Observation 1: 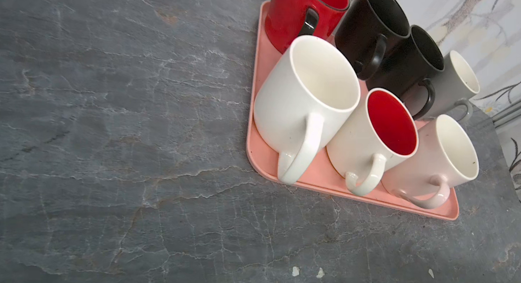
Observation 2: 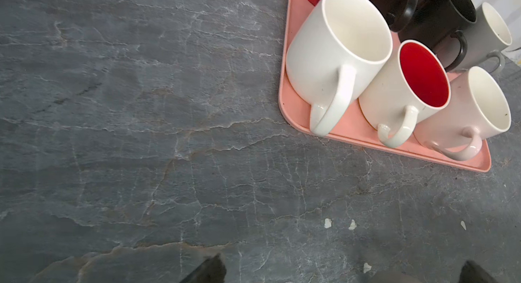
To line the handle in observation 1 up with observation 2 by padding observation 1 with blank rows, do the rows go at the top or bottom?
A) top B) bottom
B)
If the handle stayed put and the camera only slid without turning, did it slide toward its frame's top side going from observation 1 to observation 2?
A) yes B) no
B)
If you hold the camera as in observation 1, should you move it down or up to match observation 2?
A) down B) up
A)
